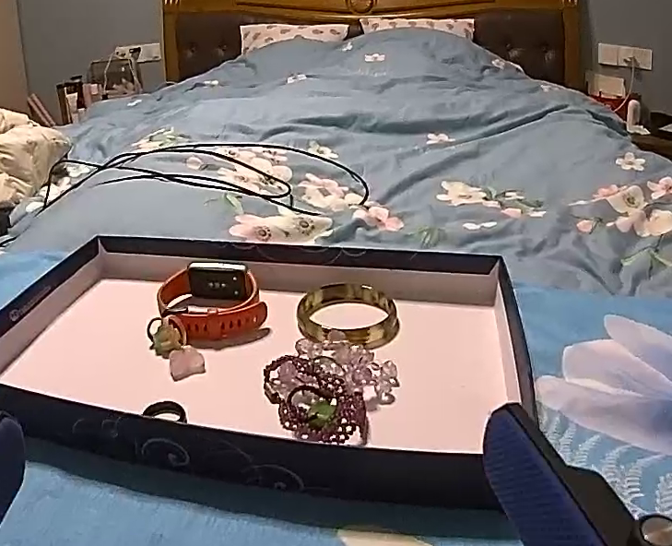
The distance between the camera and the spot at pixel (407, 26) comes out to 2.0 meters.
The distance between the camera and the spot at pixel (37, 306) comes out to 0.3 meters.
The distance between the camera and the spot at pixel (541, 160) comes out to 1.0 meters.
